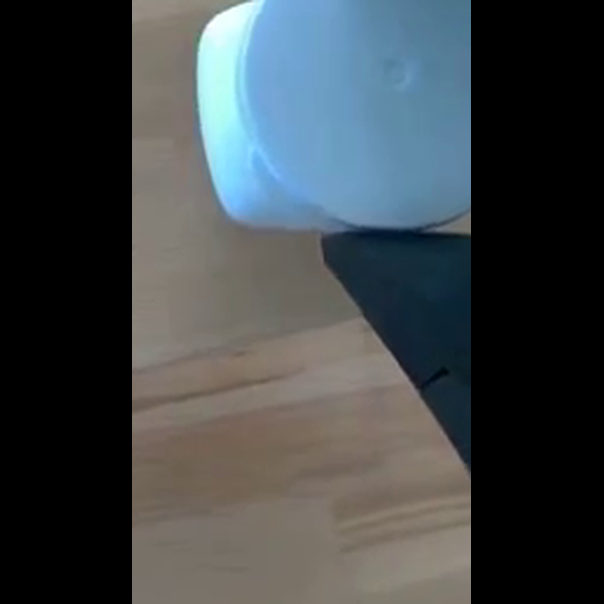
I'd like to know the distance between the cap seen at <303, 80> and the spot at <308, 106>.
0.3 centimetres.

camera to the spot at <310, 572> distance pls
33.5 centimetres.

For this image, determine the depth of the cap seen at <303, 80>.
9.1 centimetres.

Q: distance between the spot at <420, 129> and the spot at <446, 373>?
3.5 centimetres.

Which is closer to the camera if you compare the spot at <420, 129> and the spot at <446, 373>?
The spot at <446, 373>.

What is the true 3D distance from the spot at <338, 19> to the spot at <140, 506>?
27.0 centimetres.

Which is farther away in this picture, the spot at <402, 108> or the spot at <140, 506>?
The spot at <140, 506>.

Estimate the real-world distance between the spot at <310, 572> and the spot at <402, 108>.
27.5 centimetres.

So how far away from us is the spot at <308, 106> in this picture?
9.2 centimetres.

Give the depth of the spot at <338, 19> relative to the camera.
9.1 centimetres.

